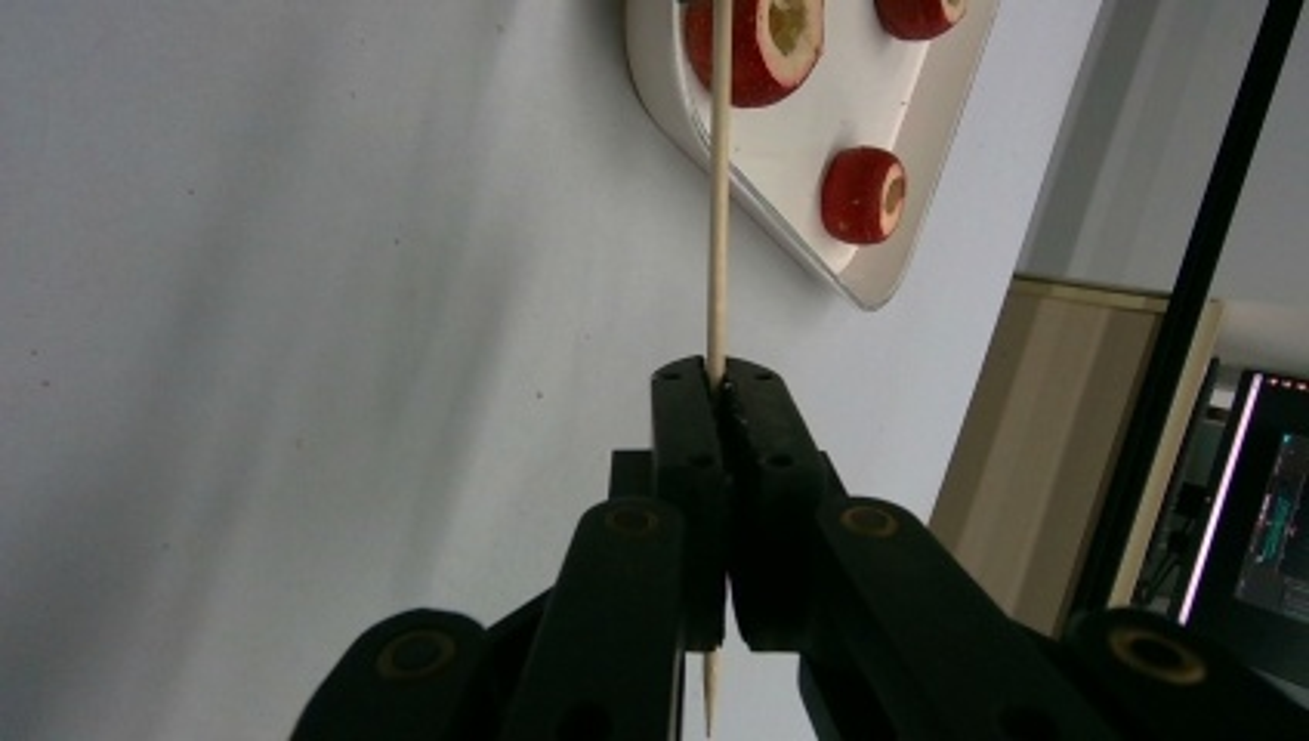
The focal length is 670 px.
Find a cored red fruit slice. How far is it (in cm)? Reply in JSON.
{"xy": [865, 183], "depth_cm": 19.5}
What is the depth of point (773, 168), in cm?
18.0
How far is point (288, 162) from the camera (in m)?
0.09
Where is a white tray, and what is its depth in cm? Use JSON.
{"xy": [878, 100], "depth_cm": 21.8}
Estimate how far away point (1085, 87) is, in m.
1.42
